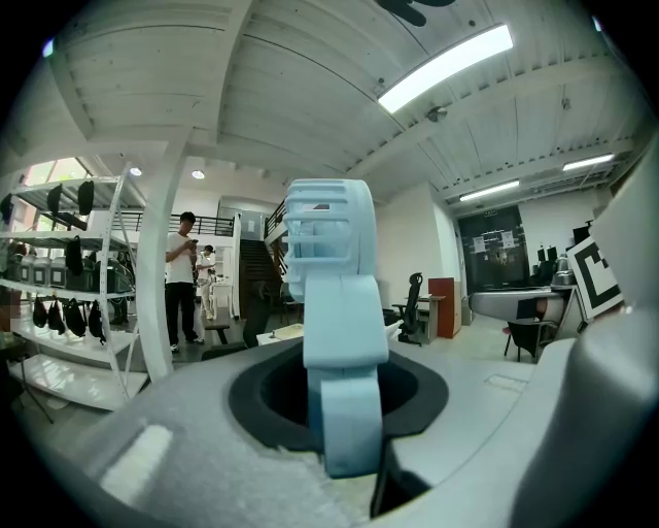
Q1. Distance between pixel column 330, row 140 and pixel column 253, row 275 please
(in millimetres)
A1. 4086 millimetres.

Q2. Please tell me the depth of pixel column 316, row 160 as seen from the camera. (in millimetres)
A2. 2130 millimetres.

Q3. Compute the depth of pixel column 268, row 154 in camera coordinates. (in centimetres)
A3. 170.9 centimetres.

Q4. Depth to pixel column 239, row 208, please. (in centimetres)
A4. 600.1 centimetres.

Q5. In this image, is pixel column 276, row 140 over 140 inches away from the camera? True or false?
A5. False.

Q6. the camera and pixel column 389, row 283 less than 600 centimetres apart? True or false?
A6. True.

